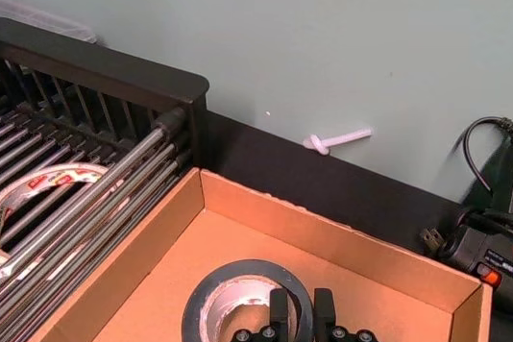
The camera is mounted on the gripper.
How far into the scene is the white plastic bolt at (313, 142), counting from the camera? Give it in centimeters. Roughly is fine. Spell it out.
thirty-four centimetres
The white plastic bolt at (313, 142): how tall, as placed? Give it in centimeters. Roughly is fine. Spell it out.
three centimetres
